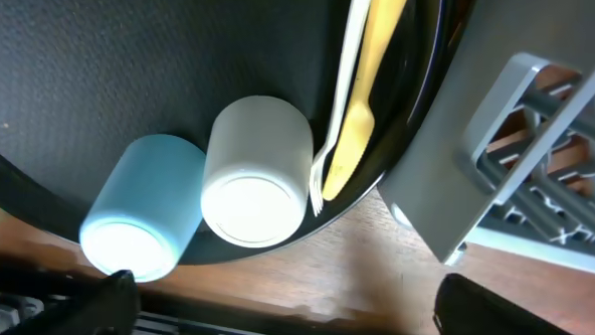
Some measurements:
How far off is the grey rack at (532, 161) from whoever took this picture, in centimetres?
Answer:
14.7 cm
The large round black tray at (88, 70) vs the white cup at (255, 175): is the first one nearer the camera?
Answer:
no
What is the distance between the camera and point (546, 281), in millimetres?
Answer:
339 mm
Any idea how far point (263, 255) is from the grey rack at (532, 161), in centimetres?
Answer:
21.6 cm
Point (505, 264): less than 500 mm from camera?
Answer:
yes
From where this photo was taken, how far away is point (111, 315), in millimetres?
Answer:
79 mm
